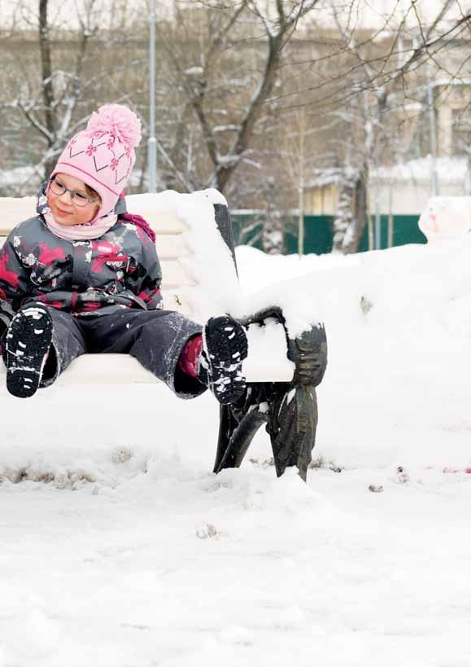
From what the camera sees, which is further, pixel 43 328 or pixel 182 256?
pixel 182 256

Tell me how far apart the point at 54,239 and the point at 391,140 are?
28.7 metres

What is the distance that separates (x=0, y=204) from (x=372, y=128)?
27974mm

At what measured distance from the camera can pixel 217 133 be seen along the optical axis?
84.3 feet

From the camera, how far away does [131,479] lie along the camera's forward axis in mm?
3877

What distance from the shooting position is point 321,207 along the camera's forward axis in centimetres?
4381

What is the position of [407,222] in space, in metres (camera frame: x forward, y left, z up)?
(41.75, -6.94, 4.47)

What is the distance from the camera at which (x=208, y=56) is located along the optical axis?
71.3ft

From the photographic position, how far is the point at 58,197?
3.59 meters

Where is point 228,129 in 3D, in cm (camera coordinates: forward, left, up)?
(2309, 15, 455)

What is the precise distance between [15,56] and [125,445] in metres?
19.2

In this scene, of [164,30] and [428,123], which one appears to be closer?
[164,30]

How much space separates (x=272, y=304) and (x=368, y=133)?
2852 centimetres

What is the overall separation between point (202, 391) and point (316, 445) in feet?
5.16

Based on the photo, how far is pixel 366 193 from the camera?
3359 centimetres

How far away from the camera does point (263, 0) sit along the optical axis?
13.5 m

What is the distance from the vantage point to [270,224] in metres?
37.7

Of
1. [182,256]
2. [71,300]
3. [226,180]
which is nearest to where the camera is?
[71,300]

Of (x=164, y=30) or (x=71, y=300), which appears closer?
(x=71, y=300)

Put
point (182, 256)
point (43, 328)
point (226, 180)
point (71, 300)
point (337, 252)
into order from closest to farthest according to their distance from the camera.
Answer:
point (43, 328)
point (71, 300)
point (182, 256)
point (226, 180)
point (337, 252)

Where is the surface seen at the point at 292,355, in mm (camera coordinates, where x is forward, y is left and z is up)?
(3135, -173, -67)

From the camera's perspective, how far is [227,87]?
24703mm

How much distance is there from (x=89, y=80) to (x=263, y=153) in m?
7.65
